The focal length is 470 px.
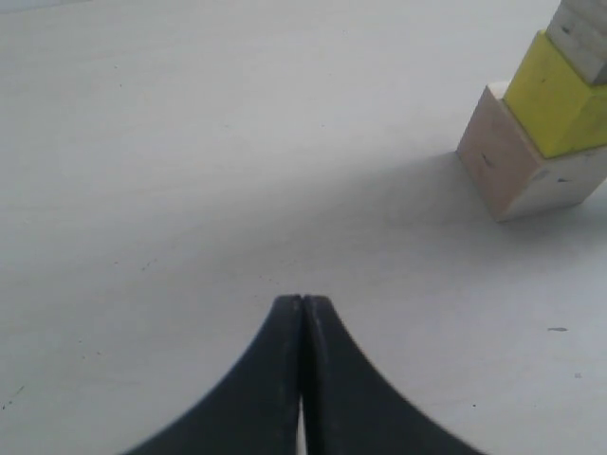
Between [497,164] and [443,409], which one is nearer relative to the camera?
[443,409]

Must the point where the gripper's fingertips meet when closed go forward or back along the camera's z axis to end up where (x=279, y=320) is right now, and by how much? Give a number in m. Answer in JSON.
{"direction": "back", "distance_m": 0.020}

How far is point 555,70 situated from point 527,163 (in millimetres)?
66

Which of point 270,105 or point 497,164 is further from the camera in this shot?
point 270,105

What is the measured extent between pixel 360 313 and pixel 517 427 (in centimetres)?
12.1

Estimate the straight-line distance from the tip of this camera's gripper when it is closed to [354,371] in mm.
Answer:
39

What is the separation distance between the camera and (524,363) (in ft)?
1.065

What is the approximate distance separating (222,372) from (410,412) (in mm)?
273

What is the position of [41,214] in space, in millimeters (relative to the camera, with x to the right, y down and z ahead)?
(-213, 7, 387)

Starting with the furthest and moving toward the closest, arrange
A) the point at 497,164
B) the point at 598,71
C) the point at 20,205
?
the point at 20,205 → the point at 497,164 → the point at 598,71

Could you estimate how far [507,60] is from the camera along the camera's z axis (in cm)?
48.8

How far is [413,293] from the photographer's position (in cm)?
35.1

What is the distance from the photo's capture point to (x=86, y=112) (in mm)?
447

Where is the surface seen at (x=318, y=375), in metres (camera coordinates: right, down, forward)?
(0.003, 0.030, 0.082)

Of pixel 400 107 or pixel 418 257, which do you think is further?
pixel 400 107

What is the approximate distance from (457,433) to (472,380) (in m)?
0.036

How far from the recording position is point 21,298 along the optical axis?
34.8 centimetres

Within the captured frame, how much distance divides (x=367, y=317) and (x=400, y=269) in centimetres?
4.7

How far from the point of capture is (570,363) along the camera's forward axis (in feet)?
1.066

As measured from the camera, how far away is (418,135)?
1.423 ft

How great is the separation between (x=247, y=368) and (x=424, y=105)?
41.3 cm

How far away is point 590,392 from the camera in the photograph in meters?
0.315

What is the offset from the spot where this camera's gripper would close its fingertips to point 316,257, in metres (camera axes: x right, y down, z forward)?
(0.010, 0.008, 0.247)

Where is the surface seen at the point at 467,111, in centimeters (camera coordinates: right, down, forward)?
(15.9, -9.1, 45.0)

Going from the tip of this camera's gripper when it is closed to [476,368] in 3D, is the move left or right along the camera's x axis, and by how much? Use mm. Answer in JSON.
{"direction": "right", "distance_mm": 118}

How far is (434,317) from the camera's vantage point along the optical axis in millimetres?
341

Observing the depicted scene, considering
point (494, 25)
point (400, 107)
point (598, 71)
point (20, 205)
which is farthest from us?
point (494, 25)
